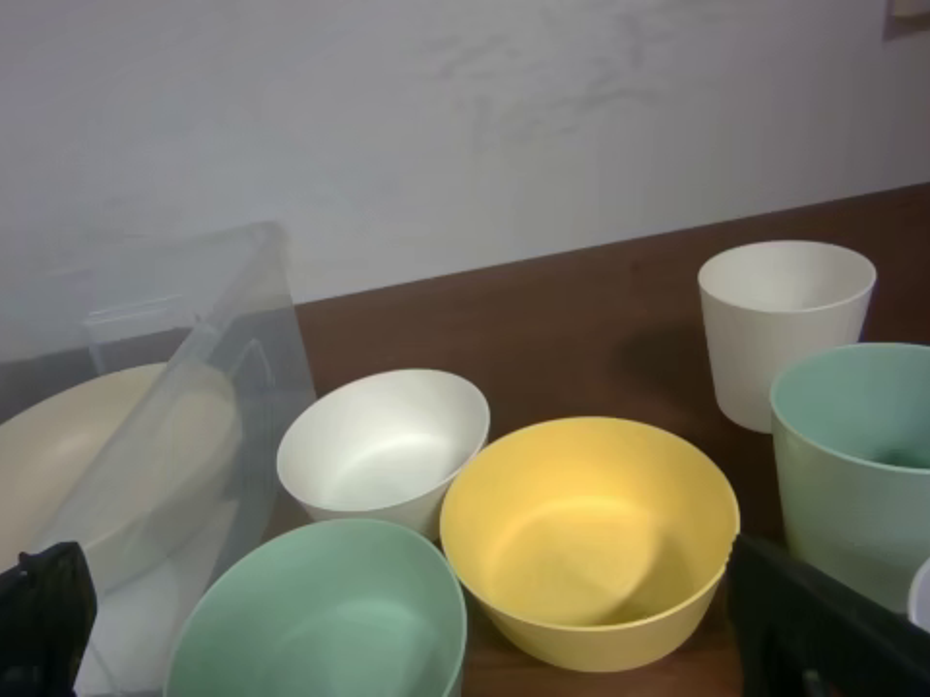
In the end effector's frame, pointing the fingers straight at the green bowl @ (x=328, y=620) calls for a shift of 3.2 centimeters left and 17.0 centimeters down.
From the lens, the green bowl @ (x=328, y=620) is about 29.6 centimeters away.
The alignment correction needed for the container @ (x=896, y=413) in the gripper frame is 20.5 centimeters right and 6.0 centimeters down.
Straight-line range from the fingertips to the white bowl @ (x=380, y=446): 30.9 centimeters.
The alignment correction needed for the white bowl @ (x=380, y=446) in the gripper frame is 1.0 centimeters left and 15.4 centimeters down.
